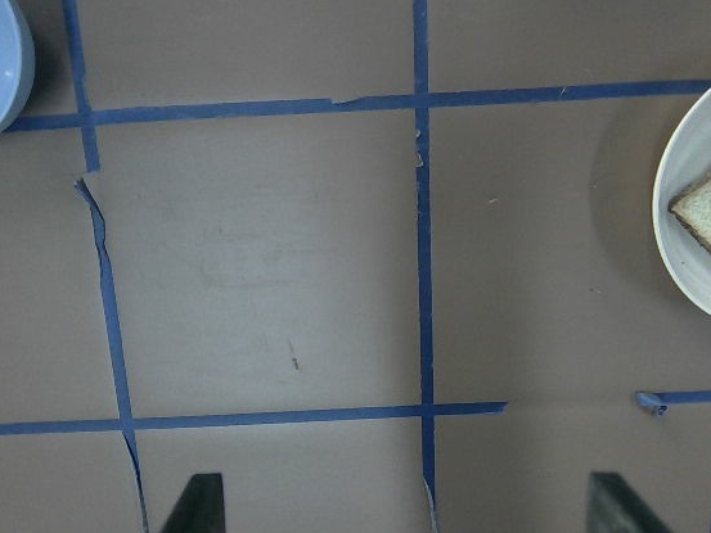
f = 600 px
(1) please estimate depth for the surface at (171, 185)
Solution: about 437 millimeters
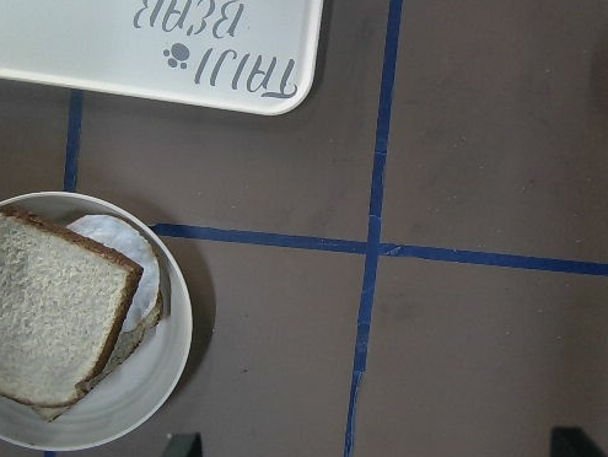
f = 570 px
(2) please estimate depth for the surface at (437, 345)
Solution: about 463 millimeters
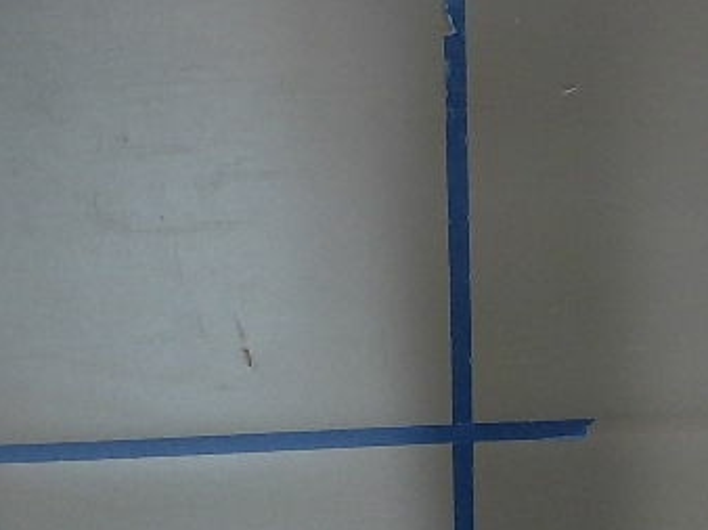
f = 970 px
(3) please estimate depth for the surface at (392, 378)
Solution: about 472 millimeters
